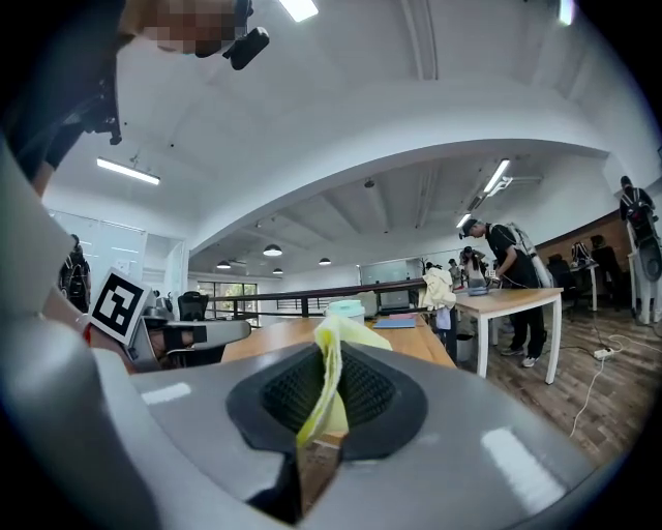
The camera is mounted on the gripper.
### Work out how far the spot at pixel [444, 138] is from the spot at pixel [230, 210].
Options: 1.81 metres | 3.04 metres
3.04 metres

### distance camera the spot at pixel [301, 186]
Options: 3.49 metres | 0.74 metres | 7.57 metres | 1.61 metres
1.61 metres

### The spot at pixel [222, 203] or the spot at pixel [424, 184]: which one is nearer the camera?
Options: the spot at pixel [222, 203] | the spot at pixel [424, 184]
the spot at pixel [222, 203]

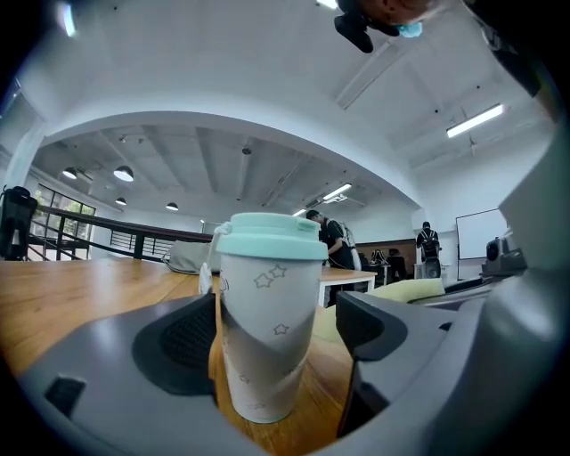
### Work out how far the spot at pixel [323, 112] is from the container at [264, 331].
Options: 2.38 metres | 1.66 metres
2.38 metres

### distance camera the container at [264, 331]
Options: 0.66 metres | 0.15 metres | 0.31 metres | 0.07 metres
0.07 metres

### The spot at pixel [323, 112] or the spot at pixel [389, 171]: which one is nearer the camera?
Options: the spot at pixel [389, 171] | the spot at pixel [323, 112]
the spot at pixel [323, 112]

